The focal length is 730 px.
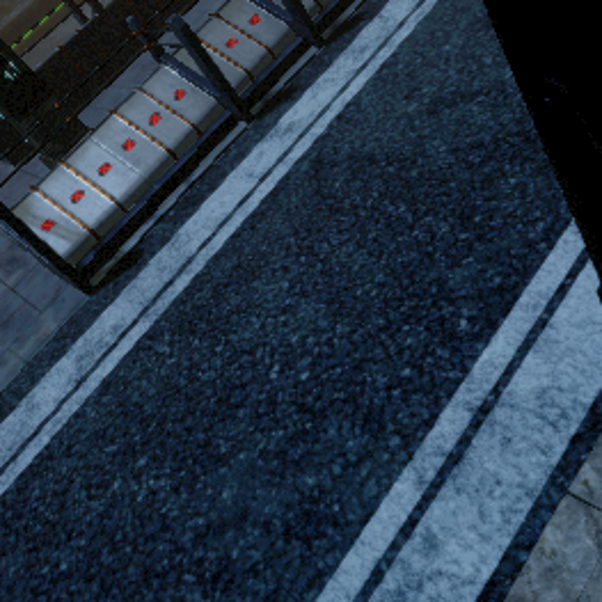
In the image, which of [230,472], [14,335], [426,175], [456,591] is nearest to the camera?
[456,591]

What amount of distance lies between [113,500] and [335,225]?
2.49 metres

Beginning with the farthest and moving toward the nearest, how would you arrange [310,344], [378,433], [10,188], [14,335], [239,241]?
1. [10,188]
2. [14,335]
3. [239,241]
4. [310,344]
5. [378,433]

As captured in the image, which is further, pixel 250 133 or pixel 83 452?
pixel 250 133

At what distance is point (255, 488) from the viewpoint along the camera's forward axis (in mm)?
4515

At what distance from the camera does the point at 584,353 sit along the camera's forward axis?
389cm

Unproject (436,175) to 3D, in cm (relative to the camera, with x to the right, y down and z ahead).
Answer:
(103, -97, 541)

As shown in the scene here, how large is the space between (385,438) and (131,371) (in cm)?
242

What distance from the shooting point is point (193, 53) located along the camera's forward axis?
6880mm

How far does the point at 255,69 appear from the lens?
759cm

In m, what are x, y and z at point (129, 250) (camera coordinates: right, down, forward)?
(-1.60, -0.51, 7.00)

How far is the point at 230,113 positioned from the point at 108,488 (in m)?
3.92

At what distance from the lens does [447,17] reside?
6767mm

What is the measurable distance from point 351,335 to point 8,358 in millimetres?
3646

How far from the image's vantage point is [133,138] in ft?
24.0

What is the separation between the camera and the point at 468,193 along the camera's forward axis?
16.8ft

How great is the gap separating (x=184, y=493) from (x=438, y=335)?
1876mm

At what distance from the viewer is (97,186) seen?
7144mm

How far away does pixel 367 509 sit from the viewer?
4029 millimetres

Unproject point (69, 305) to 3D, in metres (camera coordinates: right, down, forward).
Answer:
(-2.12, 0.00, 6.97)

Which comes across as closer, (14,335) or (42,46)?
(14,335)

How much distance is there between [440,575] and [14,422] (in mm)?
3993

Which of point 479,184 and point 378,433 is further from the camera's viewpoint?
point 479,184
